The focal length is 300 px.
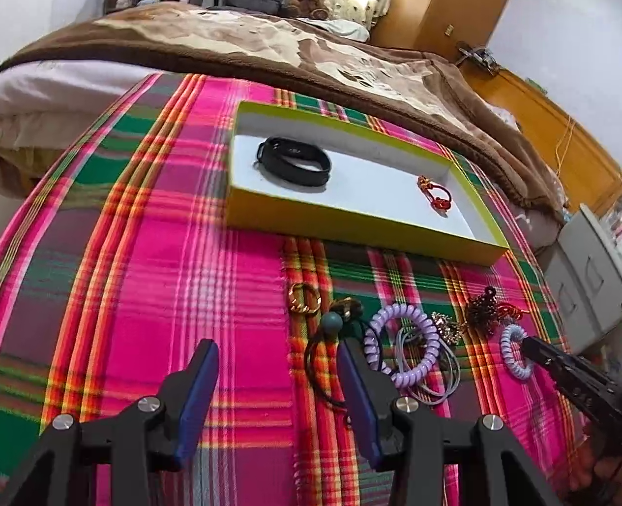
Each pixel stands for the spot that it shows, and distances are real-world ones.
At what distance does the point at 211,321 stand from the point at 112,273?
0.07m

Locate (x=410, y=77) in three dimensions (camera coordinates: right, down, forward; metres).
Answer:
(0.542, -0.912, 1.327)

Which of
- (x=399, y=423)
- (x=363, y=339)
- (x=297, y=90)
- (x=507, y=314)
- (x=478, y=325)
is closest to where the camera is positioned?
(x=399, y=423)

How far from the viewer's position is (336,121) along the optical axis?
0.30m

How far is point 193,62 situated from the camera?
445mm

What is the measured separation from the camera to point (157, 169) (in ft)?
0.69

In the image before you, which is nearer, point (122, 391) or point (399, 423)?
point (399, 423)

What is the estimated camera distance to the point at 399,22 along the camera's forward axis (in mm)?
1718

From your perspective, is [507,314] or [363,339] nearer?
[363,339]

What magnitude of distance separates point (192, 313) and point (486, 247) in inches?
10.22

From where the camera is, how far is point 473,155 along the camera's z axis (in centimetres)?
62.3

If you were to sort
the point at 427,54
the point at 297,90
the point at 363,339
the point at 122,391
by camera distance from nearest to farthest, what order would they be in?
the point at 122,391 < the point at 363,339 < the point at 297,90 < the point at 427,54

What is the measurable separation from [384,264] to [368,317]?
53 millimetres

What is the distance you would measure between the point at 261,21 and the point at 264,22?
71mm

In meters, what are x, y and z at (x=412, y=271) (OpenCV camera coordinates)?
(0.083, 0.015, 0.236)

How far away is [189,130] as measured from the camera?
0.26 metres

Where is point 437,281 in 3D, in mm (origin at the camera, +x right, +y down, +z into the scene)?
(108, 23, 241)

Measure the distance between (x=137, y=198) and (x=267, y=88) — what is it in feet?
0.94

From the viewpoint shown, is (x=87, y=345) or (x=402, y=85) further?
(x=402, y=85)

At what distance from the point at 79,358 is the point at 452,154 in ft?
1.82

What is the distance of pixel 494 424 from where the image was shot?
0.07 metres

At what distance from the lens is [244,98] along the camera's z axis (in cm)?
34.1

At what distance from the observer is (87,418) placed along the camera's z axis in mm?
94
